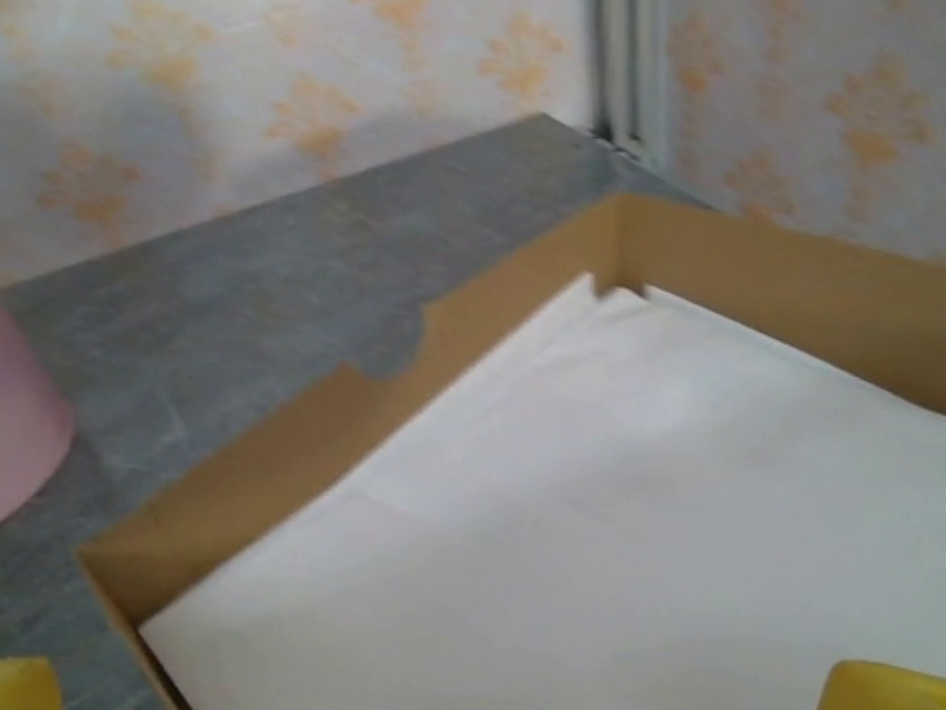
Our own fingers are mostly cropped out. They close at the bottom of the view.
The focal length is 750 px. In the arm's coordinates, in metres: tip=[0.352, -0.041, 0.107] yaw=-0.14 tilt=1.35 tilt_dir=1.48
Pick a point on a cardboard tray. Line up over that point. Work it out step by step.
Cardboard tray: at (297, 451)
Spot straight below the gripper: below the picture
Gap right in the picture ~ -0.049 m
Gap up in the picture ~ 0.105 m
Picture right, in the arm's axes = (cos(yaw), sin(yaw)) = (cos(-0.14), sin(-0.14)) = (0.990, -0.140)
Picture up, in the arm's axes = (-sin(yaw), cos(yaw)) = (0.140, 0.990)
Move = gap right * picture right + gap up * picture up = -0.049 * (0.990, -0.140) + 0.105 * (0.140, 0.990) = (-0.034, 0.111) m
Goal = tip + move = (0.352, -0.041) + (-0.034, 0.111) = (0.318, 0.070) m
Distance to move = sqrt((-0.034)**2 + 0.111**2) = 0.116 m
Lined up already (within 0.02 m)? 0.116 >= 0.02, so no
